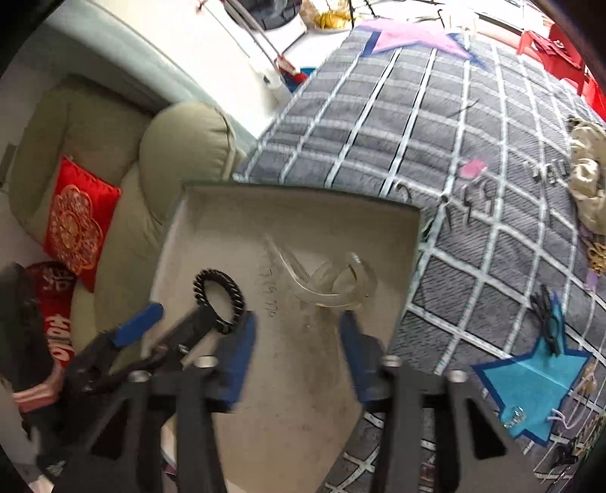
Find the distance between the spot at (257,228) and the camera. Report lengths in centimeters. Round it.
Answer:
19 cm.
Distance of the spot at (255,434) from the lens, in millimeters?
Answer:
About 153 mm.
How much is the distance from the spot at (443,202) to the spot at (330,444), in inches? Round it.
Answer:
About 8 in, straight-line.
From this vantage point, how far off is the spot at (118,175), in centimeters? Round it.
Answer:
Depth: 64 cm.
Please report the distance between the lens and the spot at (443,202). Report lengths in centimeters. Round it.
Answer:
It's roughly 14 cm from the lens.
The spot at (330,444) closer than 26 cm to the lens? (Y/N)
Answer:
Y
